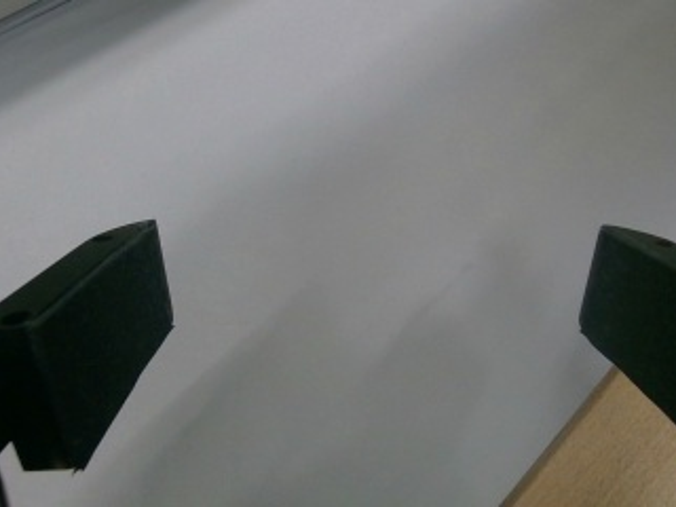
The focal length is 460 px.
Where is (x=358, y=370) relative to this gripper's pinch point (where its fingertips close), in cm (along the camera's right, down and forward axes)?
(-0.6, 2.9, 1.0)

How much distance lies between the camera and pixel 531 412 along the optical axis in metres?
0.12

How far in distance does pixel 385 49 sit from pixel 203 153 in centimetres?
8.2

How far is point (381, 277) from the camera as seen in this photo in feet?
0.44

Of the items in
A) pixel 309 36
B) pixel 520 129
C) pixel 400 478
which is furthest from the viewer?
pixel 309 36

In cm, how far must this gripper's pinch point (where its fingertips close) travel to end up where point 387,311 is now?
2.3

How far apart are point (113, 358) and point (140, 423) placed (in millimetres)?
49

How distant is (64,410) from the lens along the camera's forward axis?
0.07 m

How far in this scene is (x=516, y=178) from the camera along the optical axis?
0.15 m

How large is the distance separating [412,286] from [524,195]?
49mm

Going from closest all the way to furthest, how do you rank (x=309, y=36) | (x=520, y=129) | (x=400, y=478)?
1. (x=400, y=478)
2. (x=520, y=129)
3. (x=309, y=36)

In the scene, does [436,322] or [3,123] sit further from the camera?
[3,123]

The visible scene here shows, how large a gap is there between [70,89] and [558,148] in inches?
7.18

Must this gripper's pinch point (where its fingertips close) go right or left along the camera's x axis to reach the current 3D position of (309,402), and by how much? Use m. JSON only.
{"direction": "left", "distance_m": 0.019}

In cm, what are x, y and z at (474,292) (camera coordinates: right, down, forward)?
(3.9, 1.1, 13.1)

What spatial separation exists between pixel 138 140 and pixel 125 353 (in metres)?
0.10

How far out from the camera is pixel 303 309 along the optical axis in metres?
0.13

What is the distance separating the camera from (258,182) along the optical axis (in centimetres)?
15.3

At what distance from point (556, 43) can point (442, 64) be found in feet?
0.16

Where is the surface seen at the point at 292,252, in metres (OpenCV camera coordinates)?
(-0.014, 0.000, 0.140)

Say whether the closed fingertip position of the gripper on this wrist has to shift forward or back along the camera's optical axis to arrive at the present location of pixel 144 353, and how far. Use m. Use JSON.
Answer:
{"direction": "back", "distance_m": 0.022}

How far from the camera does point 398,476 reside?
110 millimetres

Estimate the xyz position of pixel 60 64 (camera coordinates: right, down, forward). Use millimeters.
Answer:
(-112, -76, 185)

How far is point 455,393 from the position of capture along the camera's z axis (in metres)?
0.12

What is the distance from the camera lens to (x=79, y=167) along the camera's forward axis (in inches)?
6.27

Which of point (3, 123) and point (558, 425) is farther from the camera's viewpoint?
point (3, 123)

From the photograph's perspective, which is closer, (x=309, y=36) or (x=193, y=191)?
(x=193, y=191)
